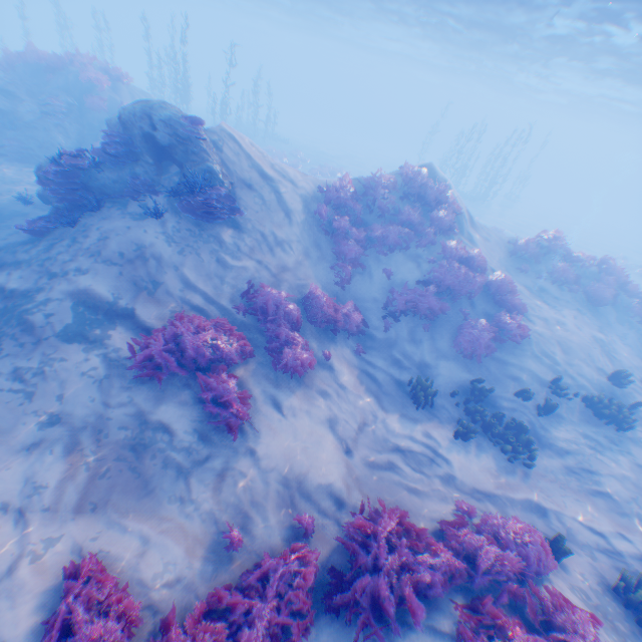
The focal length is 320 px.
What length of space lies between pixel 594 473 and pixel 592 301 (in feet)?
32.4

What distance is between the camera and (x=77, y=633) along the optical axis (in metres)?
4.20

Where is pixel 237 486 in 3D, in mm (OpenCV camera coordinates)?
(-1663, 3277, 6375)

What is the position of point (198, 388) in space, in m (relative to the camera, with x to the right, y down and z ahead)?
(-2.73, 1.50, 7.12)

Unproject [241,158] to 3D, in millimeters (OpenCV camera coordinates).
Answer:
(-2779, -5646, 11188)

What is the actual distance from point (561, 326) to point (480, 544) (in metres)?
10.9

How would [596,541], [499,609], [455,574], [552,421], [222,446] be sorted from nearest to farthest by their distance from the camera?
[499,609], [455,574], [222,446], [596,541], [552,421]

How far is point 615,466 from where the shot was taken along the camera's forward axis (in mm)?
9391

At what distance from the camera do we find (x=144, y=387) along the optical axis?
680 cm

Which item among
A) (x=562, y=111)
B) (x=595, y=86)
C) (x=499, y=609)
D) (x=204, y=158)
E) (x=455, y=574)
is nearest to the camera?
(x=499, y=609)

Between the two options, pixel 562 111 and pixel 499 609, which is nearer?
pixel 499 609

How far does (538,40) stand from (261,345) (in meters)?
30.7

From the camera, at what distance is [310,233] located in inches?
463

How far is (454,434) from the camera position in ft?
31.0

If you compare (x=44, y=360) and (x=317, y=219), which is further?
(x=317, y=219)

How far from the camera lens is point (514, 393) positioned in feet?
35.9

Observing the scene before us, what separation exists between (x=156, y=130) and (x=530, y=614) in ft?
45.8

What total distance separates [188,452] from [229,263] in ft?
17.6

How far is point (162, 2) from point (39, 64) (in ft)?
245

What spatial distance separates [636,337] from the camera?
15508mm

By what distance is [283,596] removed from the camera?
535 centimetres

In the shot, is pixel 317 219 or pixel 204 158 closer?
pixel 204 158

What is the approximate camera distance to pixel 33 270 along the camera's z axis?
8125mm
